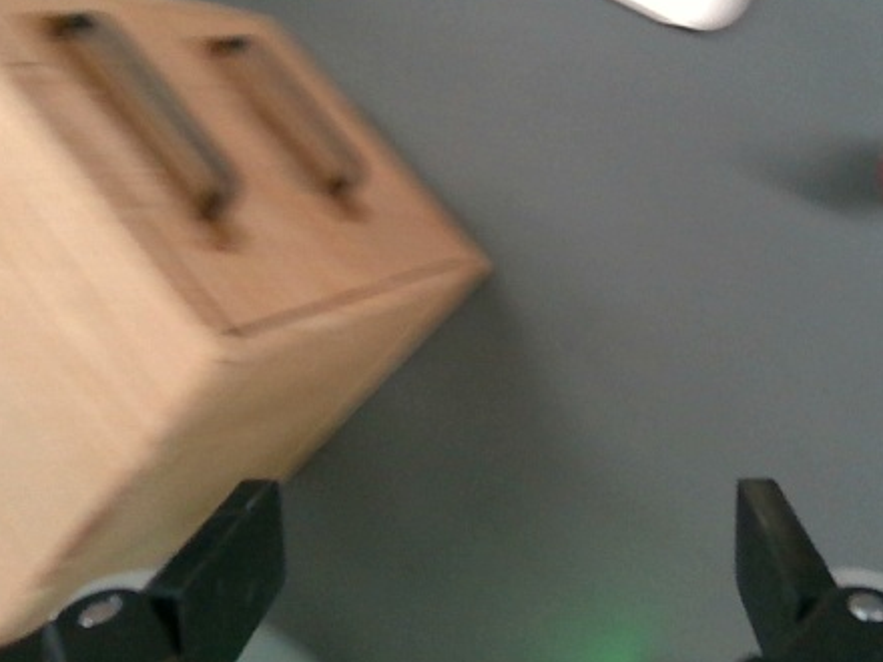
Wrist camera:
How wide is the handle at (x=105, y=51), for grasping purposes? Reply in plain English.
I'd estimate 34 millimetres.
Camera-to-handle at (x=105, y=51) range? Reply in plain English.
Around 475 millimetres.
